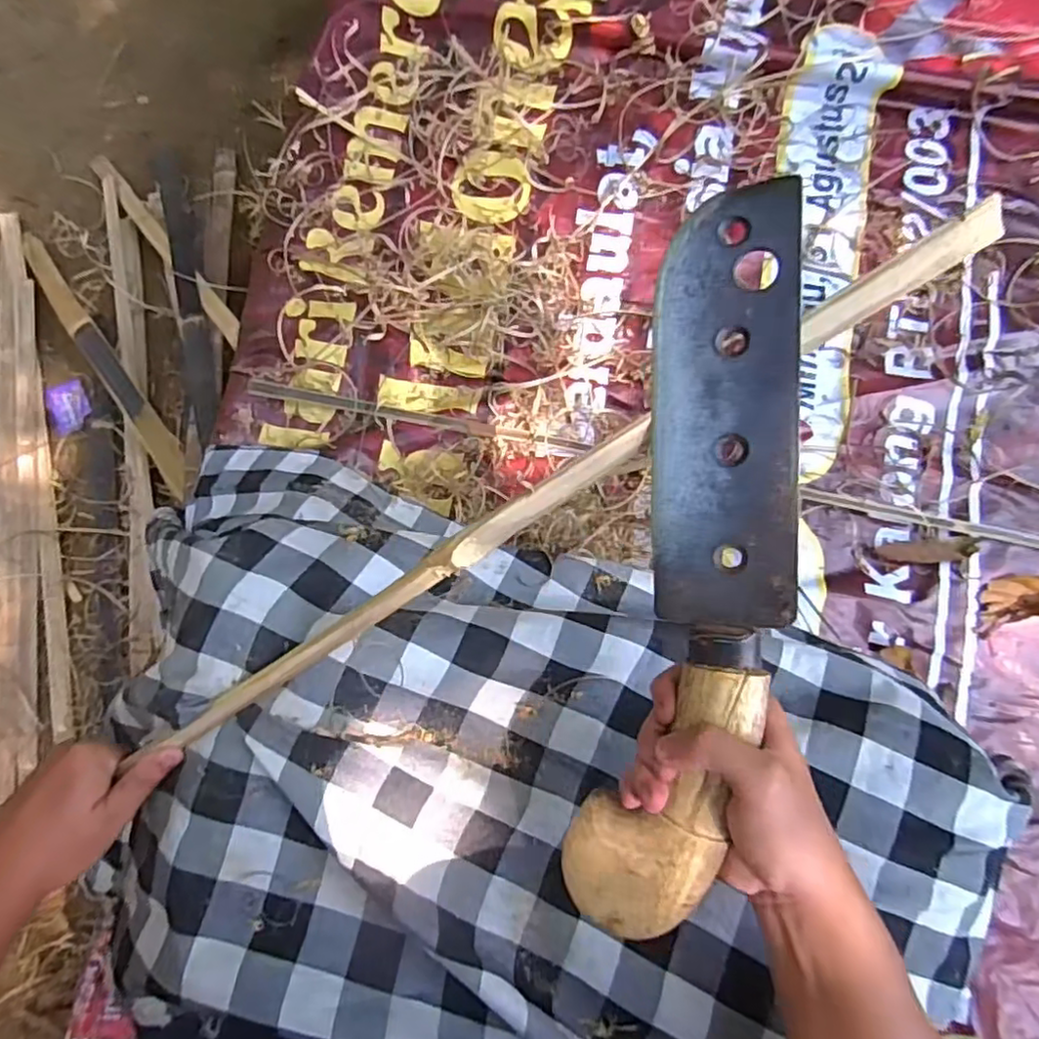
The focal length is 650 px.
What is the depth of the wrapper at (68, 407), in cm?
105.6
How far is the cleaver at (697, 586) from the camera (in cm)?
32.8
